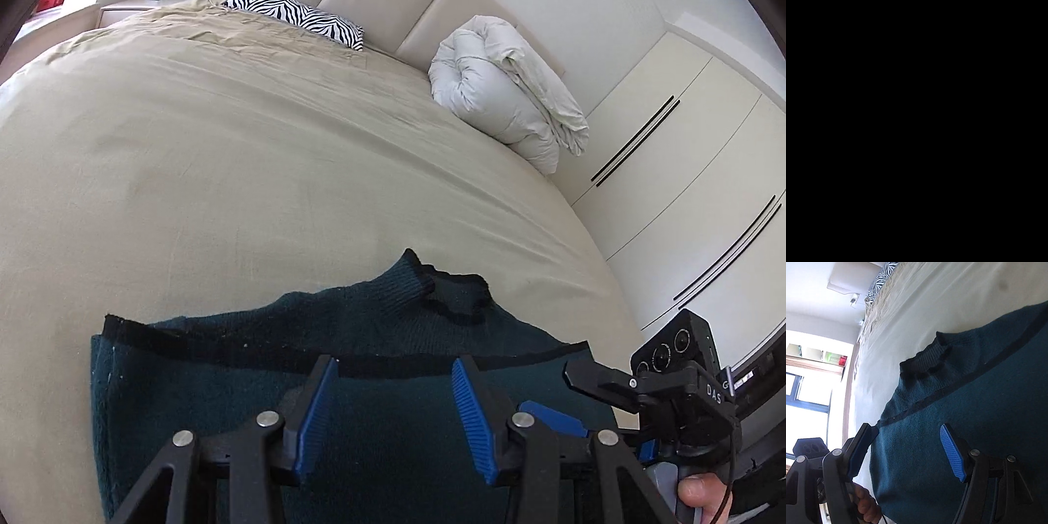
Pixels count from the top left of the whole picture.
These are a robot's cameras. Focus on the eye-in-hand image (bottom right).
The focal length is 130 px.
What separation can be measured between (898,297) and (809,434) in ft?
9.051

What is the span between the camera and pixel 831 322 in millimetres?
1731

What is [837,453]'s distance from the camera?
7.0 centimetres

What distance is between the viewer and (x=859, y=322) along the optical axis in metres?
1.875

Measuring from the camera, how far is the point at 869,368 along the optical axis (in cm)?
52.9

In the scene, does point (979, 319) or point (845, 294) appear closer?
point (979, 319)

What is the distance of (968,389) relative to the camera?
14.4cm

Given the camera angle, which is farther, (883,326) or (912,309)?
(883,326)

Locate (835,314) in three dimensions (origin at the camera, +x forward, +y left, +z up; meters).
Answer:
(1.636, 1.282, 1.274)

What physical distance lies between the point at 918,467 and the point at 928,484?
3.0 cm

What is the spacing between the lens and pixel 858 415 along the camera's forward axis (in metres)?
0.544

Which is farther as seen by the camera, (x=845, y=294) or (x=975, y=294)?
(x=845, y=294)

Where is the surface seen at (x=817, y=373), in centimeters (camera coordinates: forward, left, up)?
(214.4, 194.4, 38.7)

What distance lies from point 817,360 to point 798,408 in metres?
1.045

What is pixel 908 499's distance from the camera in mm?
163

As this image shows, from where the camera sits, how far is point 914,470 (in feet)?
0.562

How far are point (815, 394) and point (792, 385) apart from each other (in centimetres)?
58.4

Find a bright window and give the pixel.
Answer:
[792, 407]
